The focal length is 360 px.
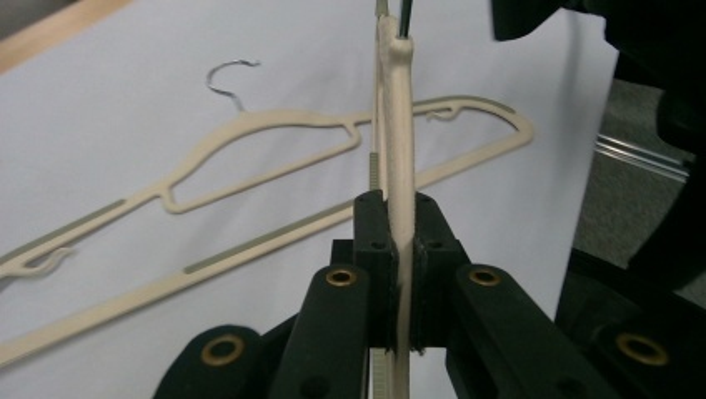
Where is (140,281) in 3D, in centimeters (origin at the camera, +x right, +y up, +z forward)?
(-13.3, -5.1, 22.4)

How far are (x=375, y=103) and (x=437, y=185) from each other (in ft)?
0.277

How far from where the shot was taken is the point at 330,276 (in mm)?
72

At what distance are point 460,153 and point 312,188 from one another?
0.392 ft

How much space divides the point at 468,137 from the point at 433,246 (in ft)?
0.772

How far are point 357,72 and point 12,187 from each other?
0.945ft

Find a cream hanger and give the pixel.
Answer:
[397,150]

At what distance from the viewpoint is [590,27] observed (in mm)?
382

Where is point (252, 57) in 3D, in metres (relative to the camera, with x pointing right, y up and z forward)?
(-0.100, 0.140, 0.354)

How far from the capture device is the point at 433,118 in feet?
1.004

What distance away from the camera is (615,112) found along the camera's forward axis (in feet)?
3.903

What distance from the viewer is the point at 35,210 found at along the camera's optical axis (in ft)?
0.828

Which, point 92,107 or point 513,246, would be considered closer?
point 513,246

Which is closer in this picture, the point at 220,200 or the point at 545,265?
the point at 545,265

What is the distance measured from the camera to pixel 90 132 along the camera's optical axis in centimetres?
29.5

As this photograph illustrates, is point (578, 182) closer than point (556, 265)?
No

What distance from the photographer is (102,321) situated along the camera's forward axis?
0.208 meters

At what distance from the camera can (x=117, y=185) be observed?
10.45 inches
